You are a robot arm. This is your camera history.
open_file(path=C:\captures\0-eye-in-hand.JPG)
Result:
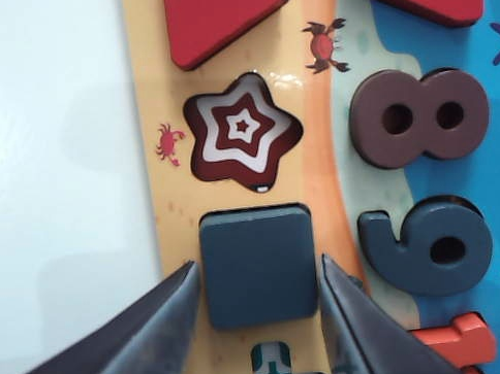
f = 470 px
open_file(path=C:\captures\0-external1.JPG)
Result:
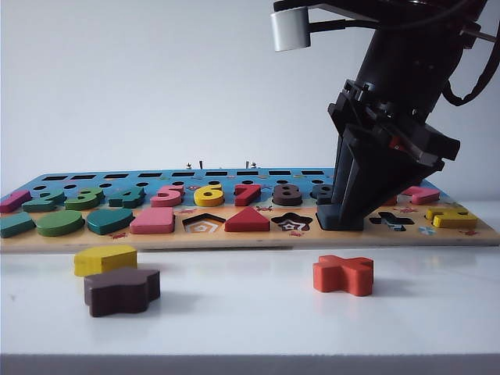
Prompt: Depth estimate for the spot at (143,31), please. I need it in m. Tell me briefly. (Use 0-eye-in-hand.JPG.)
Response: Roughly 0.133m from the viewpoint.

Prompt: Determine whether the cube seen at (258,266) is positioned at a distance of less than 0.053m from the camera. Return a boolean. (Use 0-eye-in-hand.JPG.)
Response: false

